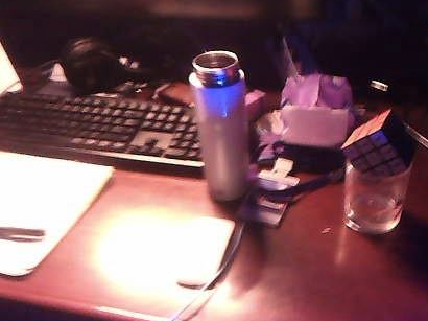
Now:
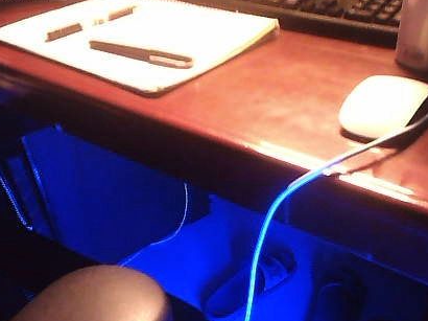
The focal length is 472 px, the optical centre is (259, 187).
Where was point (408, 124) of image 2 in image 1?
[221, 265]
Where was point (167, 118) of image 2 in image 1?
[41, 299]
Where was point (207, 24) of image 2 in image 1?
[51, 180]
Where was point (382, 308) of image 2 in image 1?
out of view
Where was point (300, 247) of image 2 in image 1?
hidden
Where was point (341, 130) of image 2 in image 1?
[177, 281]
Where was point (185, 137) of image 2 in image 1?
[60, 313]
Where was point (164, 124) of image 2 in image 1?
[40, 306]
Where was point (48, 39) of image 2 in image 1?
out of view
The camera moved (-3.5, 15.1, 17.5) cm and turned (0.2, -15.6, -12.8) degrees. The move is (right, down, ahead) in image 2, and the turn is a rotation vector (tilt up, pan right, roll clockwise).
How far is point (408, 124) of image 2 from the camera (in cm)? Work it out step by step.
In image 1: (221, 265)
Lens distortion: small
Corrected for the turn = (221, 265) rotated by (-0.2, 15.6, 12.8) degrees = (333, 272)
Parallax in y = 272 − 124 = 148 px
Pixels from centre = 272 − 187 = 85 px
Depth = (focal length × move down − pixels from centre × move ahead) ÷ parallax = (472 × 15.1 − 85 × 17.5) ÷ 148 = (7127.2 − 1487.5) ÷ 148 = 5639.7 ÷ 148 = 38.1 cm
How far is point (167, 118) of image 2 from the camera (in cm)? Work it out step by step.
In image 1: (41, 299)
Lens distortion: small
Corrected for the turn = (41, 299) rotated by (-0.2, 15.6, 12.8) degrees = (164, 258)
Parallax in y = 258 − 118 = 140 px
Pixels from centre = 258 − 187 = 71 px
Depth = (focal length × move down − pixels from centre × move ahead) ÷ parallax = (472 × 15.1 − 71 × 17.5) ÷ 140 = (7127.2 − 1242.5) ÷ 140 = 5884.7 ÷ 140 = 42.0 cm
